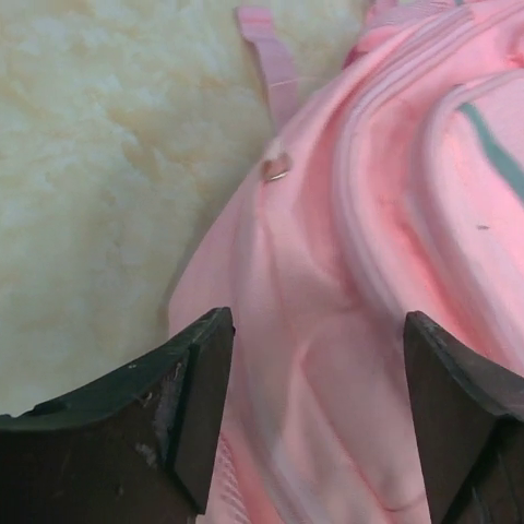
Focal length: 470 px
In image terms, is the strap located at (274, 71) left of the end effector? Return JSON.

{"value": true}

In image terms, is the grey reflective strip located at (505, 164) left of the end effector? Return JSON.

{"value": false}

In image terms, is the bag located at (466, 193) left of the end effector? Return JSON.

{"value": false}

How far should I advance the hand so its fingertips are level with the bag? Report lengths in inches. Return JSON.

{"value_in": 2.0}

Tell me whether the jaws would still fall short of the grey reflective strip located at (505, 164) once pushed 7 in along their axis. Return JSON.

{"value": false}

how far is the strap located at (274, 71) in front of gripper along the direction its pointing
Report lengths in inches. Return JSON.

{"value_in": 9.0}

